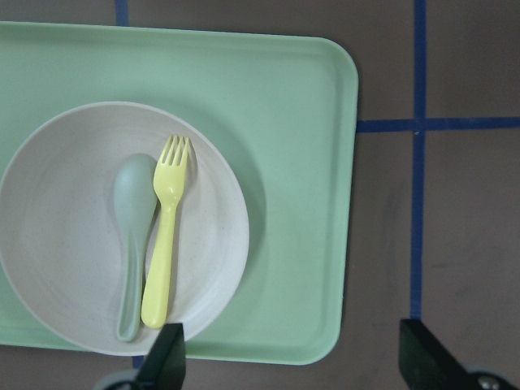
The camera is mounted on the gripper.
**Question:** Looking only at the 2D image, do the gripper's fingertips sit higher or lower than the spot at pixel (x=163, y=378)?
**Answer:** higher

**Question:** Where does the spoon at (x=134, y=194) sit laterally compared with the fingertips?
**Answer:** left: 4.6 inches

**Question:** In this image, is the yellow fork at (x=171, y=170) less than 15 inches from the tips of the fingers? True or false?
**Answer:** true

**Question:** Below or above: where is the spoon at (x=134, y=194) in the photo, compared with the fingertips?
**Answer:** above

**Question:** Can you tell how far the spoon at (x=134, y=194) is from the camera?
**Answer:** 12.2 inches

